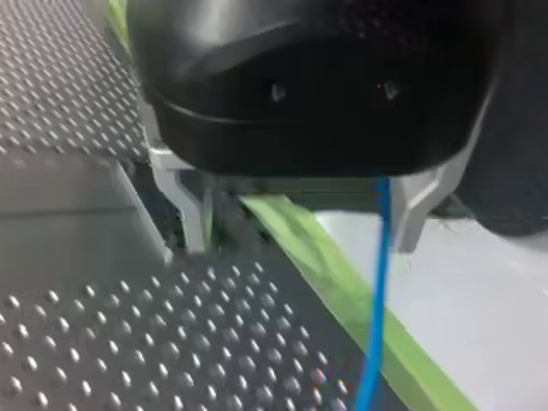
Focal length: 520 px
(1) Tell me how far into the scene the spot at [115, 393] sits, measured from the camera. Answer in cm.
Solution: 25.0
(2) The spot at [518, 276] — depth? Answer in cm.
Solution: 50.5
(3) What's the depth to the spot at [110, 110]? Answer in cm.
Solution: 46.2
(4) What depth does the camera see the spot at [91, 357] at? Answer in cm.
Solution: 26.1
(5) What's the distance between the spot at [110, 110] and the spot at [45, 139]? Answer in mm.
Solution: 82
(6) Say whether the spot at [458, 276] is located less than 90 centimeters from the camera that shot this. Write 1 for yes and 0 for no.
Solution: 1
